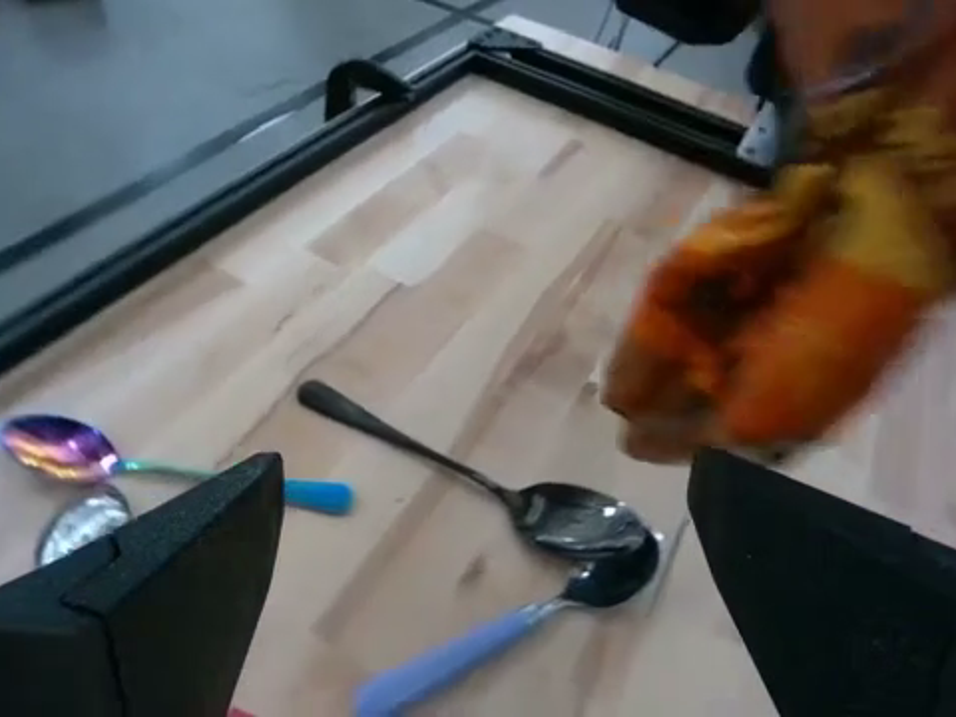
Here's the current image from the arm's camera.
If the gripper moves 40 centimeters in the direction it points, is it still short of the spoon at (572, 520), or not?
No
The spoon at (572, 520), left of the hand or right of it? Answer in a sentence.
Horizontally, the spoon at (572, 520) is offset from the gripper to the right.
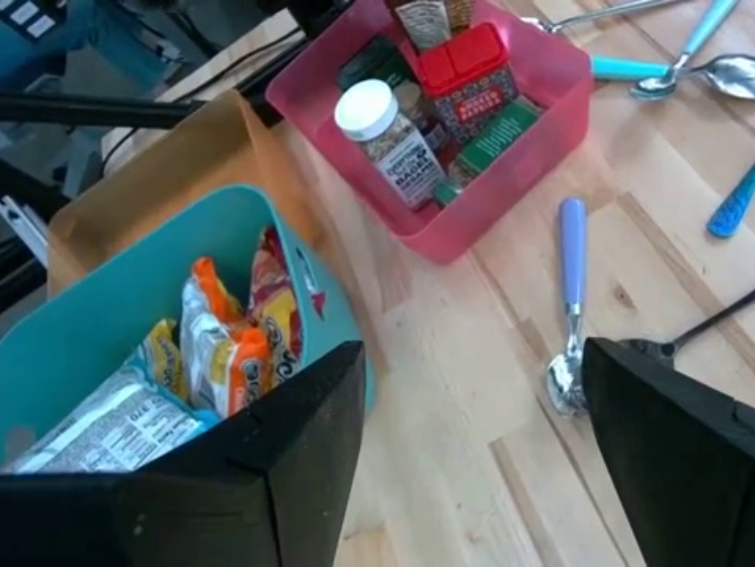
If the gripper moves 14 centimeters in the direction it points, is it still short of the pink bin at (436, 230), or not?
Yes
The pink bin at (436, 230), left of the hand or right of it? Answer in a sentence.
Horizontally, the pink bin at (436, 230) is offset from the gripper to the left.
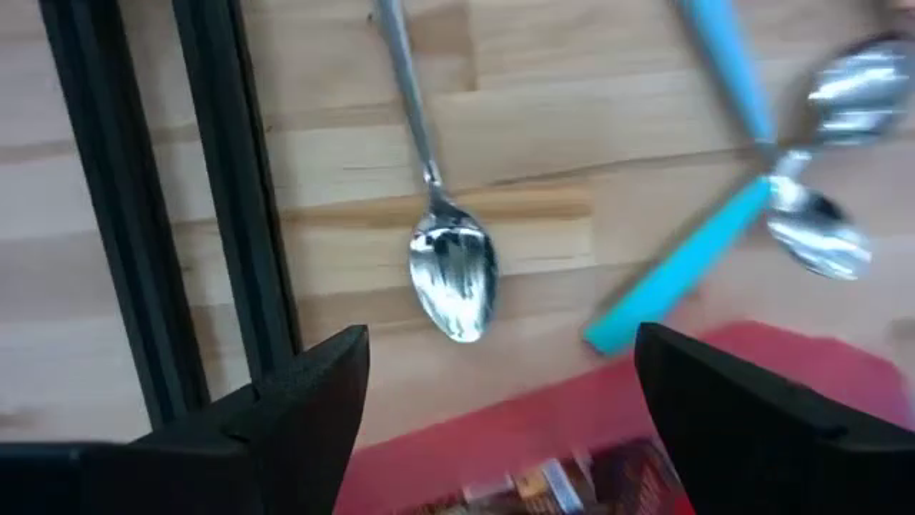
The utensil at (452, 252), left of the hand or right of it? Answer in a sentence.
Horizontally, the utensil at (452, 252) is offset from the gripper to the left.
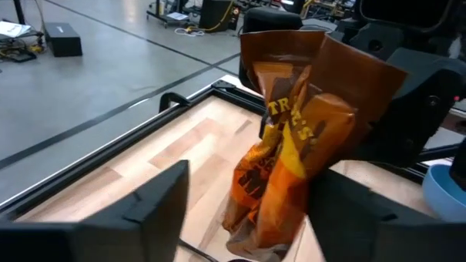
The brown snack packet at (328, 87), left of the hand or right of it? Answer in a sentence.
Horizontally, the brown snack packet at (328, 87) is offset from the gripper to the right.
